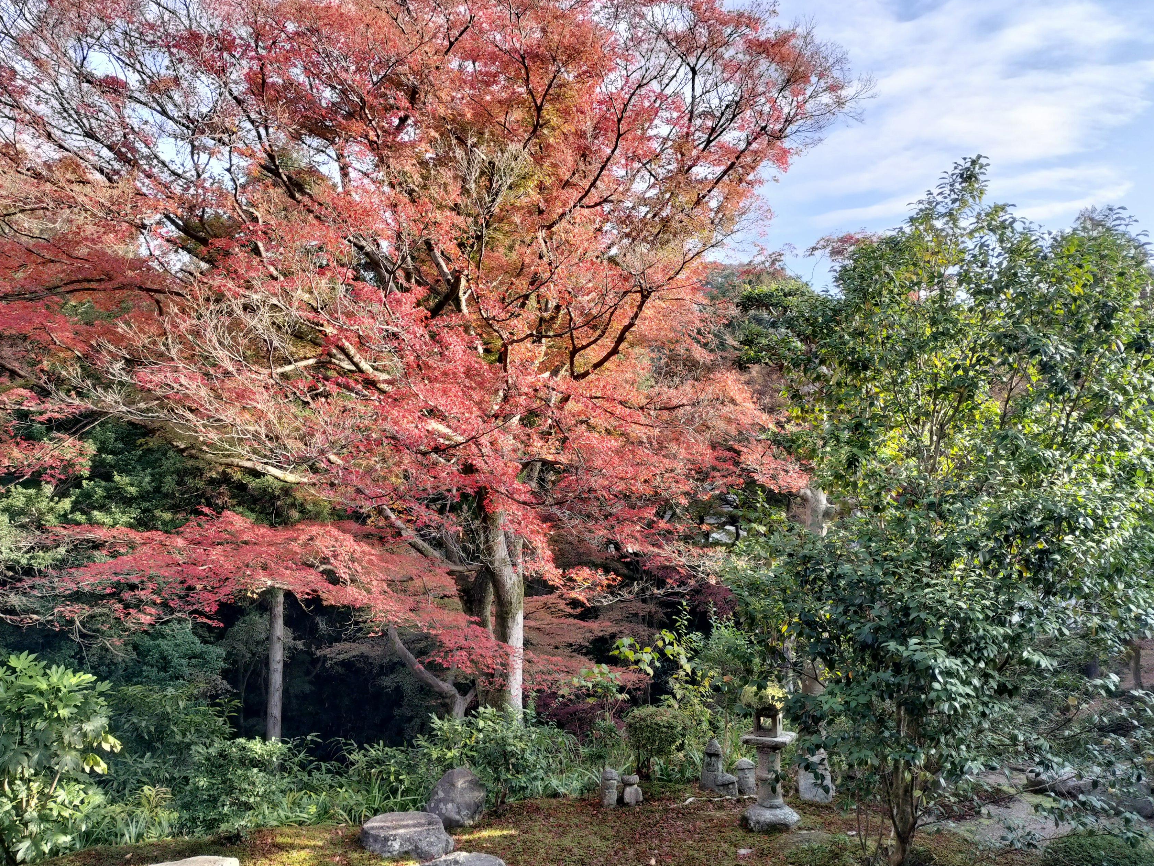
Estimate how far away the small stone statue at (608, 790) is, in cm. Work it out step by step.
Edge pixels: (609, 768), (607, 808)
Real size ~ 32.5 cm
Apparent size = sqrt((609 - 607)**2 + (808 - 768)**2) = 40 px
Focal length ~ 790 px
Depth = focal length * real size / apparent size = 790 * 32.5 / 40 = 641.9 cm
